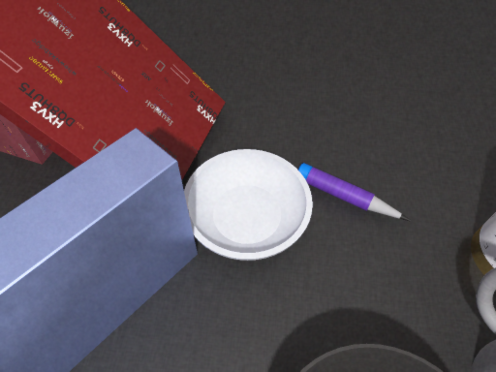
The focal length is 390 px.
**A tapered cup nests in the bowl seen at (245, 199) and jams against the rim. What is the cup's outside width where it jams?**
3.9in

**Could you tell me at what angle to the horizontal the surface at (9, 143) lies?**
90°

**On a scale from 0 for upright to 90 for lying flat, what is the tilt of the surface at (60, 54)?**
47°

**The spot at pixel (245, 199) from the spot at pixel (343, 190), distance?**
3.4in

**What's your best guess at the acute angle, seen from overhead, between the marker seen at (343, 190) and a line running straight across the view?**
30°

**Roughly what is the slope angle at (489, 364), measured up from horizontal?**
90°

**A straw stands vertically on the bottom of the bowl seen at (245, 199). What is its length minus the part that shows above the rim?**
0.9in

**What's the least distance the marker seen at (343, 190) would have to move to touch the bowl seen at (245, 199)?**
0.4in

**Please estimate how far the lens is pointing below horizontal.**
55°

